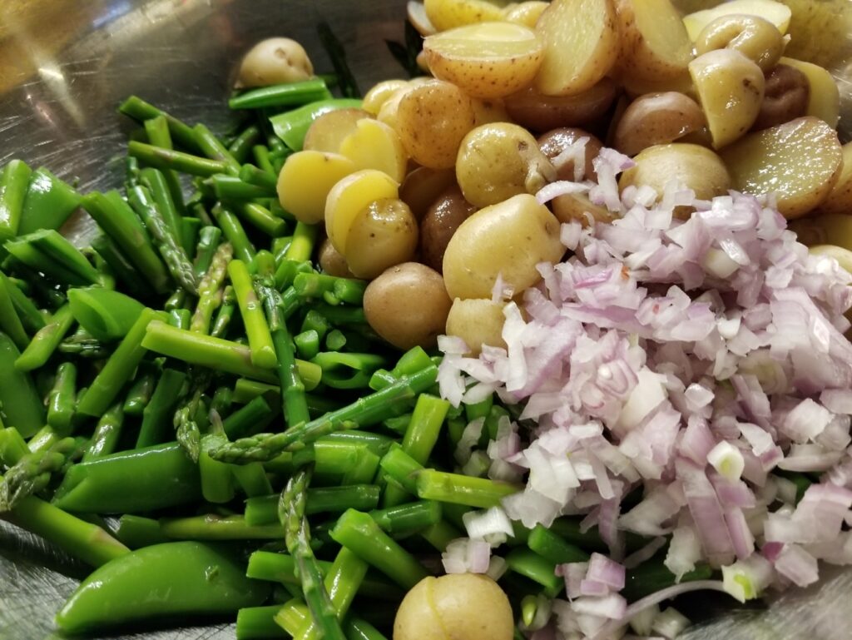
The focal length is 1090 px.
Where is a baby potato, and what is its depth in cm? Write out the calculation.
Pixel: (501, 247)
Endpoints: (444, 281), (554, 216)
Size in the image = sqrt((554 - 444)**2 + (281 - 216)**2) = 128 px
Physical size ~ 3.4 cm
Distance = focal length * physical size / size in the image = 1090 * 3.4 / 128 = 29.0 cm
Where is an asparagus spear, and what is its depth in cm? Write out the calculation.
Pixel: (329, 422)
Endpoints: (223, 461), (436, 376)
Size in the image = sqrt((436 - 223)**2 + (461 - 376)**2) = 229 px
Physical size ~ 5.9 cm
Distance = focal length * physical size / size in the image = 1090 * 5.9 / 229 = 28.1 cm
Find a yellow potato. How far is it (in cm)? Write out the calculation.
Pixel: (787, 164)
Endpoints: (728, 166), (842, 161)
Size in the image = sqrt((842 - 728)**2 + (166 - 161)**2) = 114 px
Physical size ~ 3.1 cm
Distance = focal length * physical size / size in the image = 1090 * 3.1 / 114 = 29.6 cm
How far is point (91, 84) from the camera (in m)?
0.393
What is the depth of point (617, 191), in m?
0.301
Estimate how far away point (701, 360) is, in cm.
27.7
